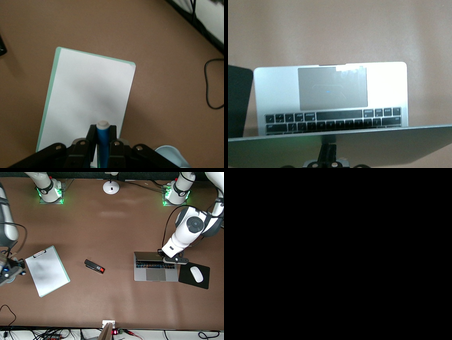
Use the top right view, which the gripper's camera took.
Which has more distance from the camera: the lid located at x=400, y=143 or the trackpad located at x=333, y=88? The trackpad
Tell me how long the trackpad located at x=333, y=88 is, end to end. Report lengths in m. 0.134 m
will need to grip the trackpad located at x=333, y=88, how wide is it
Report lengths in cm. 8.3 cm
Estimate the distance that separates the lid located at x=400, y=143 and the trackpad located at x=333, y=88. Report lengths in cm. 16.0 cm
